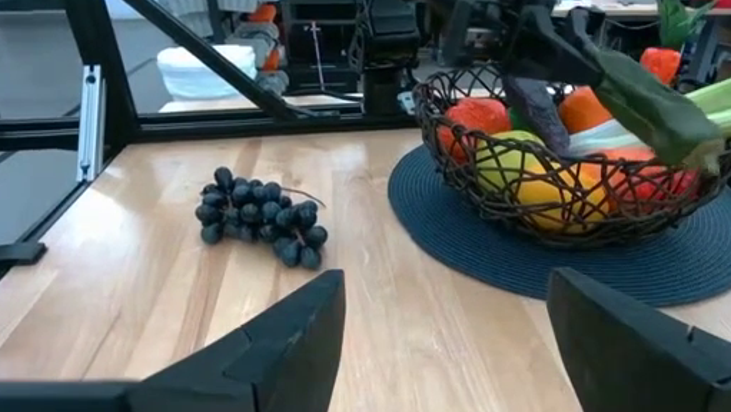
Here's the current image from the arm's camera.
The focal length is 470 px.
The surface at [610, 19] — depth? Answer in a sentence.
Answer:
The distance from the camera to the surface at [610, 19] is 2.291 metres.
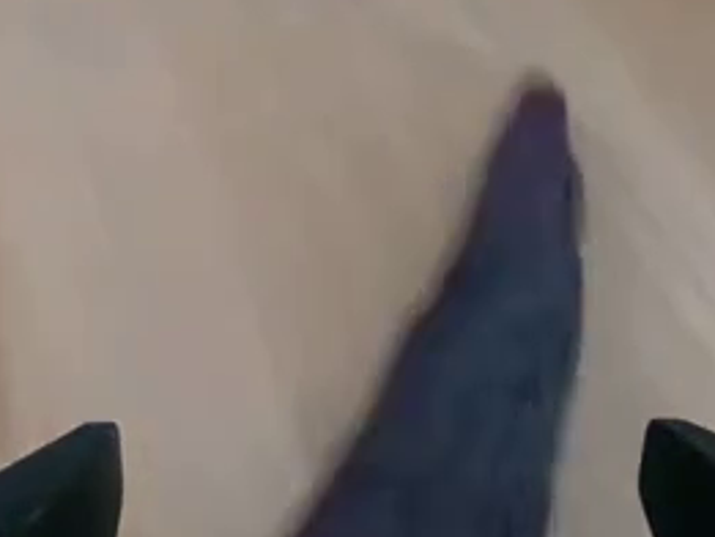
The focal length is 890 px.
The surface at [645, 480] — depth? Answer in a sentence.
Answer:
The distance from the camera to the surface at [645, 480] is 0.108 metres.
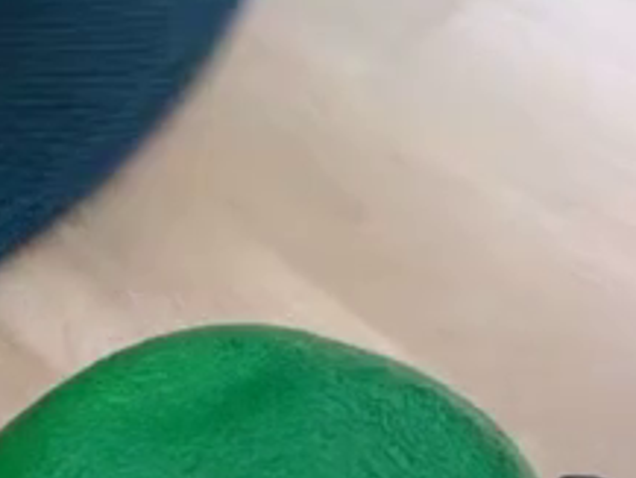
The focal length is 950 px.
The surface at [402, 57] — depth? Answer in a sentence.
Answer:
The distance from the camera to the surface at [402, 57] is 0.218 metres.
